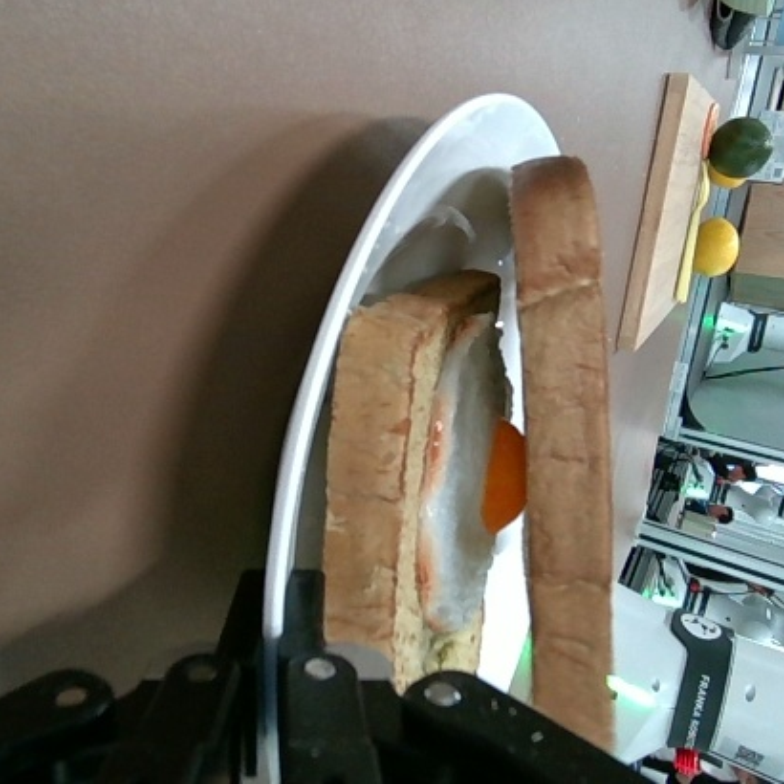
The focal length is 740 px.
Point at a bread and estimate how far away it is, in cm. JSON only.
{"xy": [555, 218], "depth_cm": 16.4}
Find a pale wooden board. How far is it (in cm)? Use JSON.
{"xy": [687, 104], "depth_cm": 62.6}
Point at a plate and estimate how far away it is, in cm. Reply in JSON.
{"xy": [440, 218], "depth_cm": 19.6}
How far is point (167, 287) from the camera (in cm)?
13.9
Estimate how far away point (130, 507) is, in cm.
14.3
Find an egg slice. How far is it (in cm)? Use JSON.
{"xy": [469, 400], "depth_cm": 18.5}
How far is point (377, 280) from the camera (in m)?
0.177
